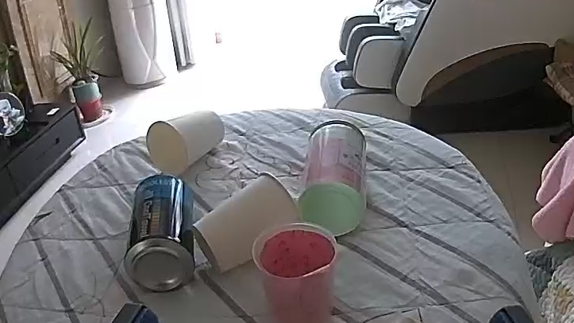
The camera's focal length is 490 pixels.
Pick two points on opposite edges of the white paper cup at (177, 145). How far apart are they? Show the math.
Real size ≈ 10.0 cm
Edge pixels: (149, 152), (223, 134)
Size in pixels = √((223 − 149)² + (152 − 134)²) = 76 px
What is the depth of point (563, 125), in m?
2.096
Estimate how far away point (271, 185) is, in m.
0.451
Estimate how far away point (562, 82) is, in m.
1.711
